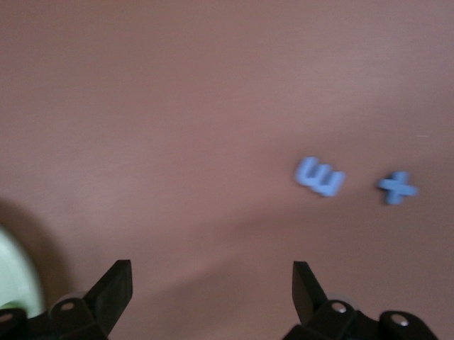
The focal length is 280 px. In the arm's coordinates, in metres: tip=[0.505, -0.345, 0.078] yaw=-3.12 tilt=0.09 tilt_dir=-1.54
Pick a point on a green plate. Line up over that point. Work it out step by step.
Green plate: pixel (21, 290)
Where the gripper would land: (218, 241)
Offset right in the image ≈ -0.176 m
Offset up in the image ≈ -0.040 m
Image right, in the arm's axes = (cos(yaw), sin(yaw)) = (cos(-3.12), sin(-3.12)) = (-1.000, -0.022)
Image up, in the arm's axes = (-sin(yaw), cos(yaw)) = (0.022, -1.000)
Move = offset right * image right + offset up * image up = -0.176 * (-1.000, -0.022) + (-0.040) * (0.022, -1.000) = (0.175, 0.044) m
Target = tip + move = (0.505, -0.345) + (0.175, 0.044) = (0.680, -0.301) m
Distance to move = sqrt(0.175^2 + 0.044^2) = 0.180 m
Already lined up (within 0.02 m)? 0.180 >= 0.02, so no
